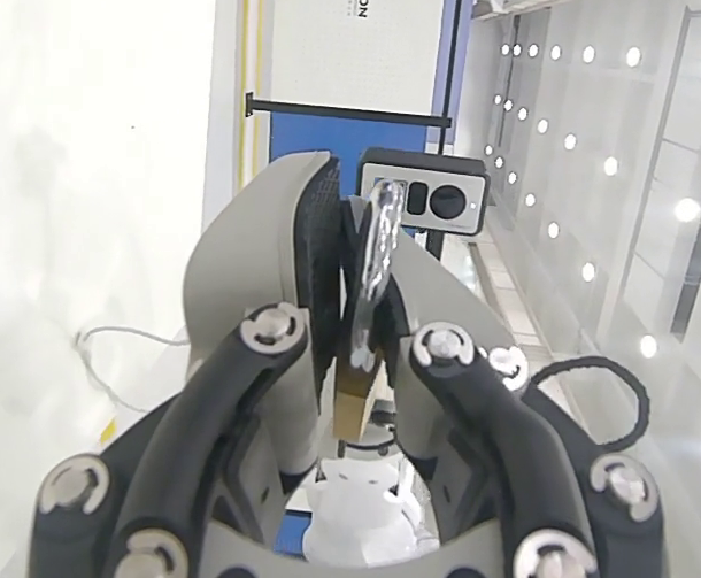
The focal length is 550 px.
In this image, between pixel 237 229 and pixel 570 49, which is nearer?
pixel 237 229

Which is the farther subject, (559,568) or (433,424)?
(433,424)

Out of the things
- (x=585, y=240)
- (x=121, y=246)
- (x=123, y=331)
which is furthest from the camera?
(x=585, y=240)

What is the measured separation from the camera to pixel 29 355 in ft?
1.152

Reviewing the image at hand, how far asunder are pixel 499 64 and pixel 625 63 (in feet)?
5.372

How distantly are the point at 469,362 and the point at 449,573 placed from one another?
0.032 m

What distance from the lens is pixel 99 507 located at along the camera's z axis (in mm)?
75

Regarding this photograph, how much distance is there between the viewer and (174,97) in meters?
0.486

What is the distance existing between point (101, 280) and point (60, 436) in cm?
11.6

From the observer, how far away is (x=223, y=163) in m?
2.931

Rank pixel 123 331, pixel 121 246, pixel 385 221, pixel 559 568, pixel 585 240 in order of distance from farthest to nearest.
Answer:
pixel 585 240, pixel 123 331, pixel 121 246, pixel 385 221, pixel 559 568

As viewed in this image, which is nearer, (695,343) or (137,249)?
(137,249)

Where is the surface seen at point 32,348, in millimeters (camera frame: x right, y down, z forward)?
(-200, 38, 352)

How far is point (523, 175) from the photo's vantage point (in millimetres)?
7067

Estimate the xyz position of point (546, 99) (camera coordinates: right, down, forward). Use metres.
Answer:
(2.434, -2.335, 6.515)

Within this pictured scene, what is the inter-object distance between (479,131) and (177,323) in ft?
22.752

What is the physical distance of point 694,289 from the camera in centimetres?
485.4

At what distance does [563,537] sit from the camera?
6.8 centimetres

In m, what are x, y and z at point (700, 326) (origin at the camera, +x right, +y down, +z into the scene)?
(3.025, 0.337, 4.699)

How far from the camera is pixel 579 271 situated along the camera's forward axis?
6275mm

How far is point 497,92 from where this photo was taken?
6704 mm

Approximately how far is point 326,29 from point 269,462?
2956mm

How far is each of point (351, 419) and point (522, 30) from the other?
7.553 meters
